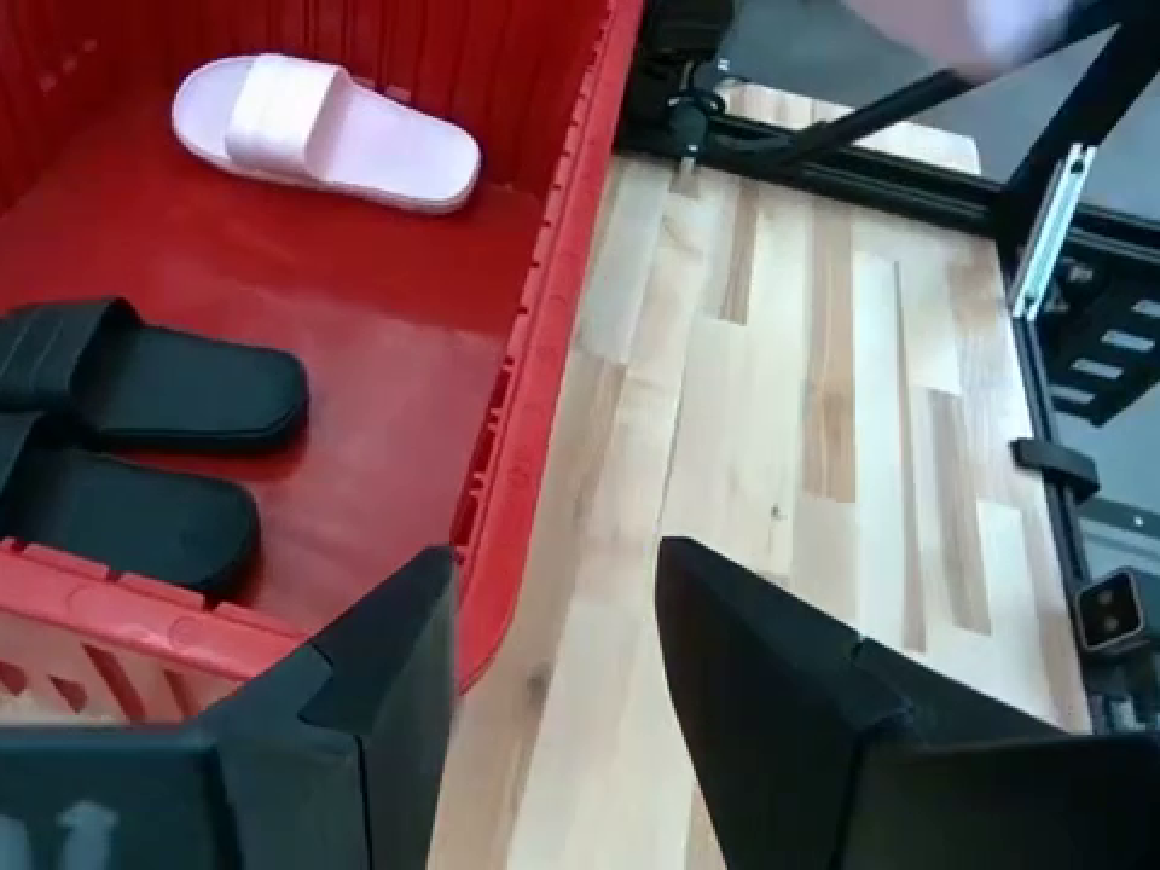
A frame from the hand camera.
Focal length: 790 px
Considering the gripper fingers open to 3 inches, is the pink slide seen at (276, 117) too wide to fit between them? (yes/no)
Yes
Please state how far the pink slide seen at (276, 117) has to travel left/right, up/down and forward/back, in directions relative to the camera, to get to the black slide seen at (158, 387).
Left 1.5 inches, down 8.6 inches, back 4.8 inches
